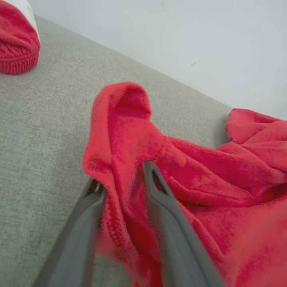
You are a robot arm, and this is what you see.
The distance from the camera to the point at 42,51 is 195 millimeters.
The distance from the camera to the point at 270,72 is 613 millimeters.
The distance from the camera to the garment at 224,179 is 157 millimeters.
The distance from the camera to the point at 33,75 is 162 millimeters.
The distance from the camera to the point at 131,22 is 466 millimeters.
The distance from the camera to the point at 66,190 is 117 millimeters.
